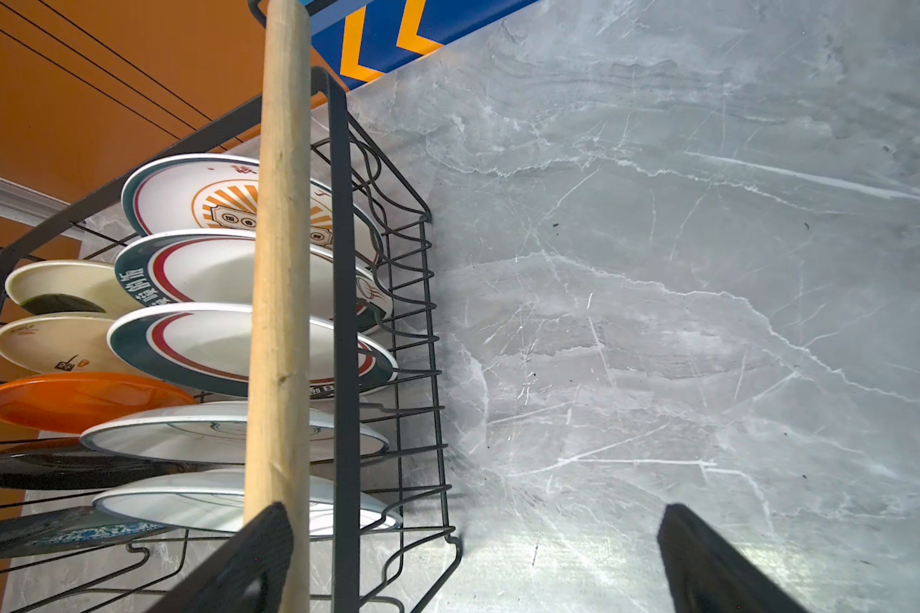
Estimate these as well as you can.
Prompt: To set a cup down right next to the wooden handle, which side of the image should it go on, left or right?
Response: left

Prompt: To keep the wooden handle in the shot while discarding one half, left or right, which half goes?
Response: right

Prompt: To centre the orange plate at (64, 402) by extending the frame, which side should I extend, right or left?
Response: left

